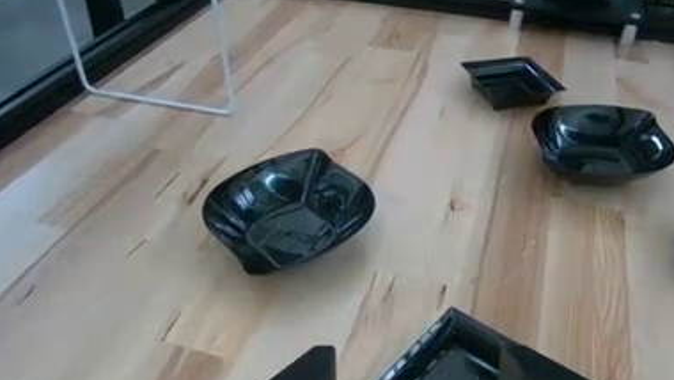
1. After turning this image 90 degrees to the left, is the black square dish at pixel (513, 82) in the top or bottom half? Answer in JSON.
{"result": "top"}
2. Would turning the camera to the right make the black square dish at pixel (513, 82) drift toward the edge of the frame? Answer in JSON.
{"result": "no"}
